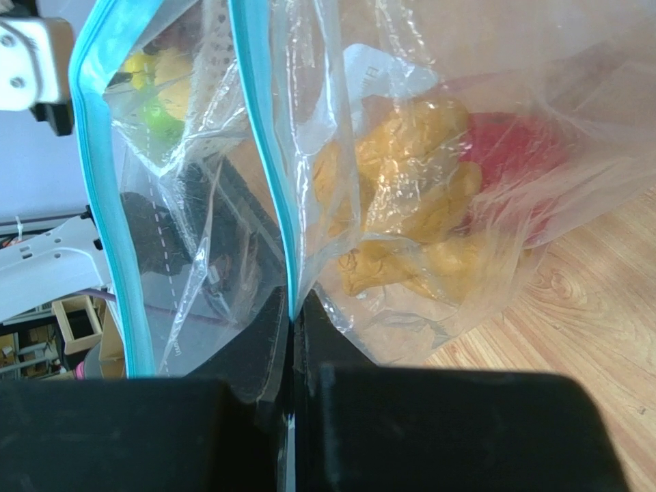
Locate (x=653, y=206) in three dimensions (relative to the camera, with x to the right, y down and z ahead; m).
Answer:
(0.162, -0.020, 0.232)

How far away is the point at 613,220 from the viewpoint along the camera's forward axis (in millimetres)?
245

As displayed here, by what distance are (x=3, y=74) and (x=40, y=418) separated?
0.259 metres

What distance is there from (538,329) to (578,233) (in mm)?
66

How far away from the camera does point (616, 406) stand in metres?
0.260

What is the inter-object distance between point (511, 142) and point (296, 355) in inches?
8.04

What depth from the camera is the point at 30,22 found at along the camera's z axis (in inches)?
8.05

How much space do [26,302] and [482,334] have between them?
0.405m

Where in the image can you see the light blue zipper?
[255, 124]

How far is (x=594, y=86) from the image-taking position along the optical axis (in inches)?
9.23

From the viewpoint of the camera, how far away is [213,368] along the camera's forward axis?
81 mm

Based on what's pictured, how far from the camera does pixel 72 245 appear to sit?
40.9 cm

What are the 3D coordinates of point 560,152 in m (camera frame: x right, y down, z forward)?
(0.123, -0.050, 0.244)

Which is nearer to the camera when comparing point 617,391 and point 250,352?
point 250,352

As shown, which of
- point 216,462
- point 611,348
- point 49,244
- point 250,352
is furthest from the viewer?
point 49,244

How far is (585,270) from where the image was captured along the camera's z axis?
25.9 centimetres

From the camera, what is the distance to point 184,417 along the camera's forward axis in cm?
3.2

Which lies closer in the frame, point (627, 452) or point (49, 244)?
point (627, 452)
